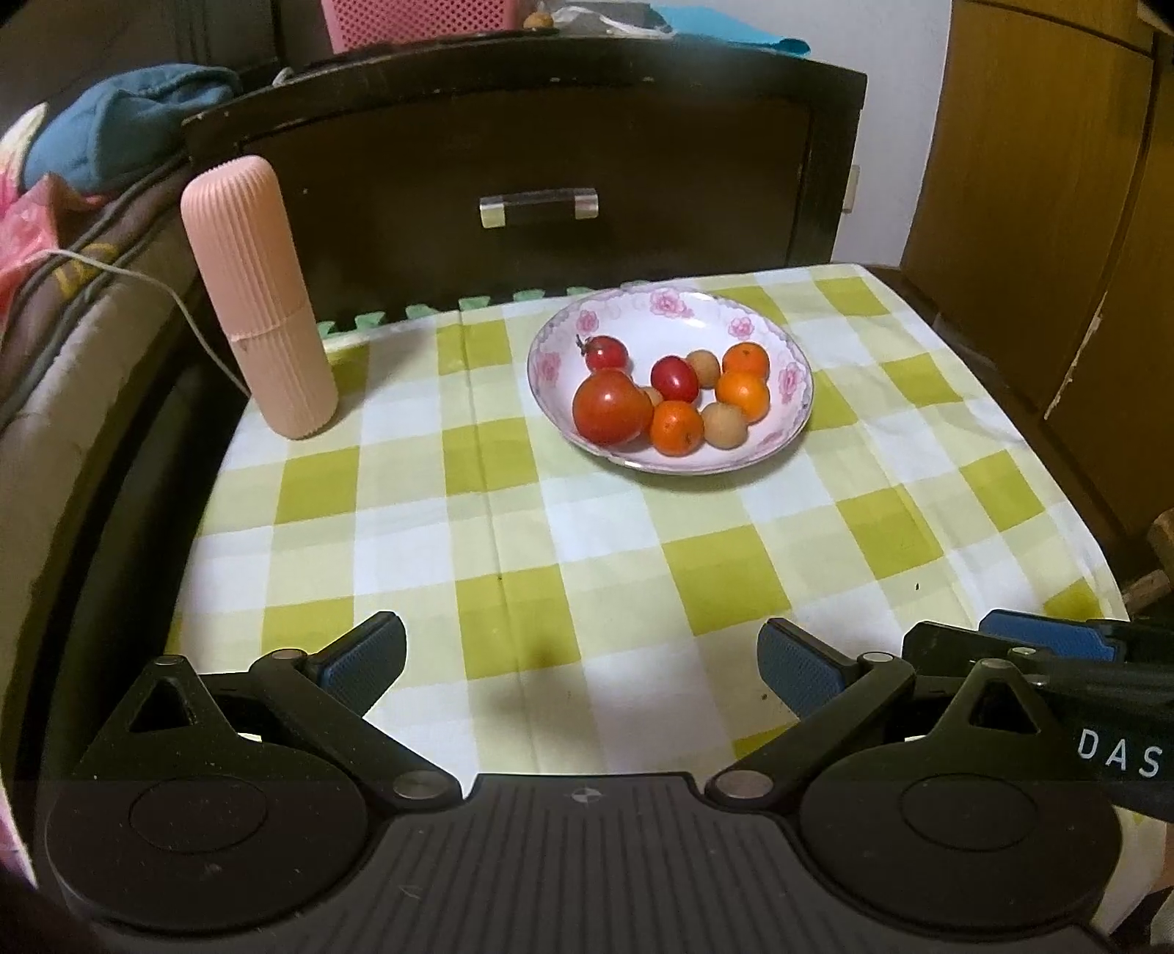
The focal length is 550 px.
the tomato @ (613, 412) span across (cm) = 4
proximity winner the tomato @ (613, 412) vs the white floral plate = tomato
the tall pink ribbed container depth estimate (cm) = 21
